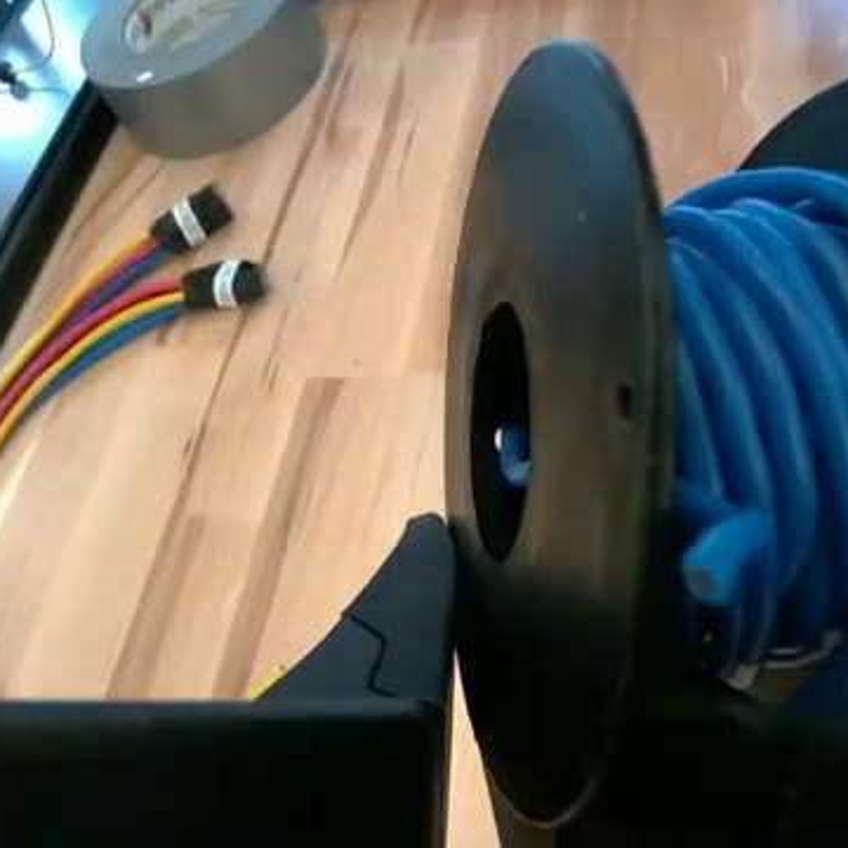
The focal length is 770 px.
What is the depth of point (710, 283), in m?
0.07
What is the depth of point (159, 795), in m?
0.04
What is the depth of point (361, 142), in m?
0.40
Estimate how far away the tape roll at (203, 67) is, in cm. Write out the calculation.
True size ≈ 12.4 cm
Edge pixels: (90, 78), (314, 78)
Apparent size = 314 - 90 = 224 px
Distance = focal length · true size / apparent size = 770 · 12.4 / 224 = 42.6 cm
